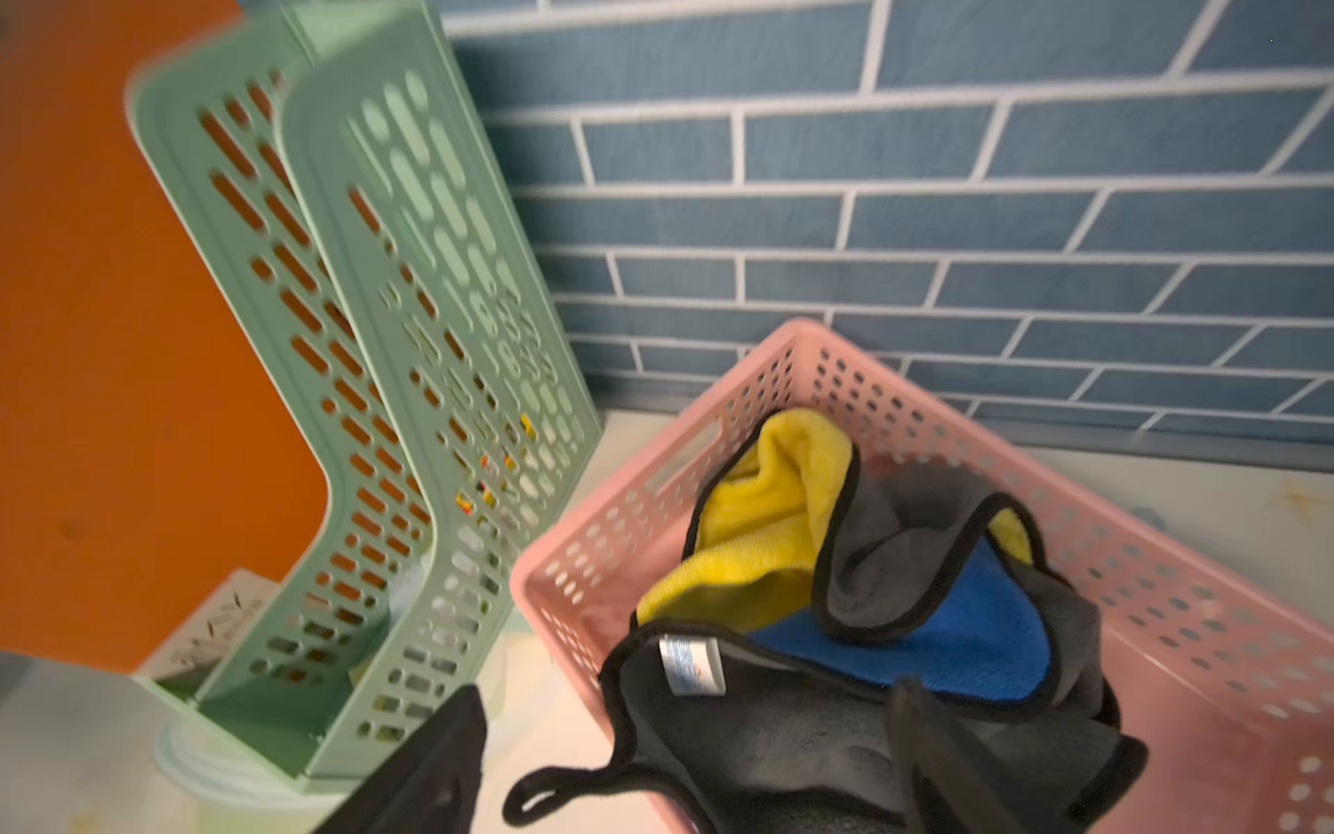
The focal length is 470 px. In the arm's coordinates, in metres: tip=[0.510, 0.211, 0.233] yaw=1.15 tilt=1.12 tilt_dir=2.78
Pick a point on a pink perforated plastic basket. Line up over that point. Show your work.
Pink perforated plastic basket: pixel (1154, 576)
Going straight down, the gripper lands at: (719, 769)
Gap right in the picture ~ 0.230 m
Gap up in the picture ~ 0.077 m
Picture right, in the arm's axes = (cos(yaw), sin(yaw)) = (cos(1.15), sin(1.15)) = (0.408, 0.913)
Picture up, in the arm's axes = (-sin(yaw), cos(yaw)) = (-0.913, 0.408)
Move = gap right * picture right + gap up * picture up = 0.230 * (0.408, 0.913) + 0.077 * (-0.913, 0.408) = (0.024, 0.241) m
Target = tip + move = (0.510, 0.211) + (0.024, 0.241) = (0.534, 0.452) m
Distance to move = sqrt(0.024**2 + 0.241**2) = 0.242 m
Lined up already (within 0.02 m)? 0.242 >= 0.02, so no
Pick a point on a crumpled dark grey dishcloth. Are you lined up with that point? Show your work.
Crumpled dark grey dishcloth: pixel (765, 743)
Going straight down, the gripper lands at: (719, 769)
Gap right in the picture ~ 0.024 m
Gap up in the picture ~ 0.010 m
Picture right, in the arm's axes = (cos(yaw), sin(yaw)) = (cos(1.15), sin(1.15)) = (0.408, 0.913)
Picture up, in the arm's axes = (-sin(yaw), cos(yaw)) = (-0.913, 0.408)
Move = gap right * picture right + gap up * picture up = 0.024 * (0.408, 0.913) + 0.010 * (-0.913, 0.408) = (0.001, 0.026) m
Target = tip + move = (0.510, 0.211) + (0.001, 0.026) = (0.511, 0.237) m
Distance to move = sqrt(0.001**2 + 0.026**2) = 0.026 m
Lined up (within 0.02 m)? 0.026 >= 0.02, so no
